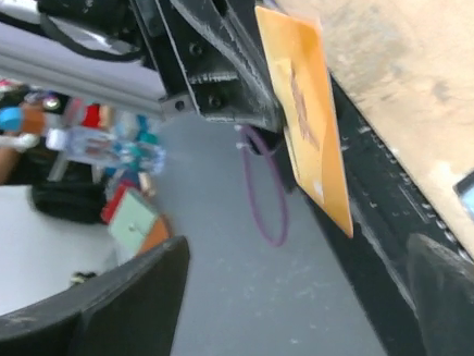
Operator: How far must the end effector move forward until its tips are level with the orange card? Tell me briefly.
Robot: That'd be 5.0 centimeters.
Operator: Where is the orange card left-right relative to the gripper fingers, and how far? Tell me briefly.
Robot: It's 0.1 centimeters left.
